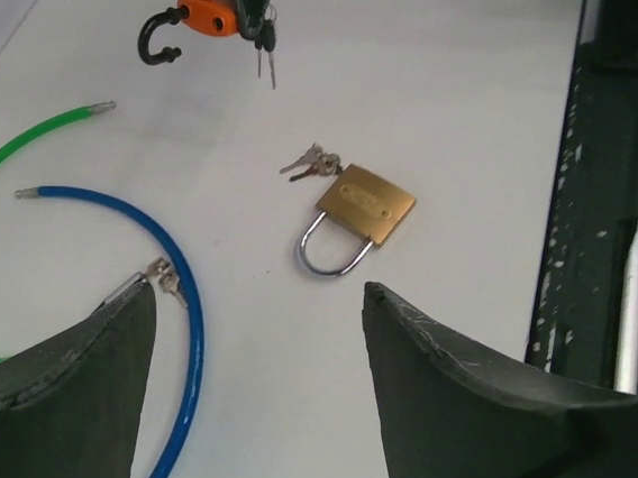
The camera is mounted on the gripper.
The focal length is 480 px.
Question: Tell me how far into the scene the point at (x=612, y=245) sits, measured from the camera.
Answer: 369 millimetres.

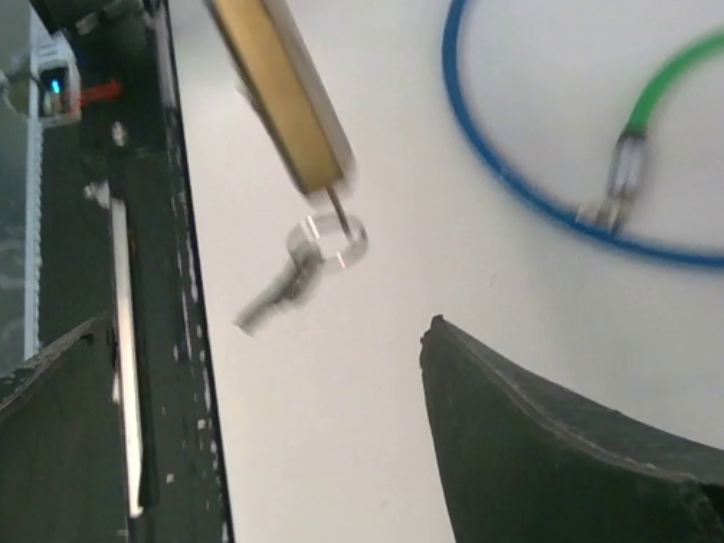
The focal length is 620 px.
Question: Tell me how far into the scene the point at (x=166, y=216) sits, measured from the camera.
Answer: 459 millimetres.

